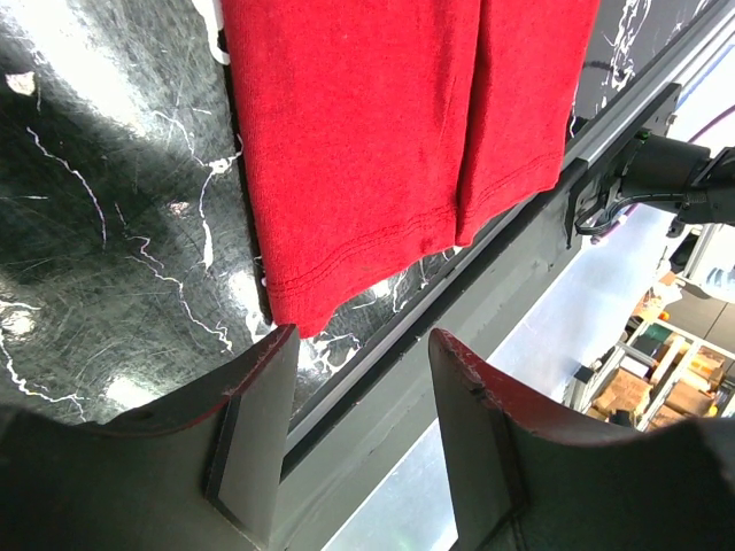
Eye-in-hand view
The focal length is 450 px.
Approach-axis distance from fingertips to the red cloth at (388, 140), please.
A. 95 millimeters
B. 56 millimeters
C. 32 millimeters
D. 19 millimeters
A
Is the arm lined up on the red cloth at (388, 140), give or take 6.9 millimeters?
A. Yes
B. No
B
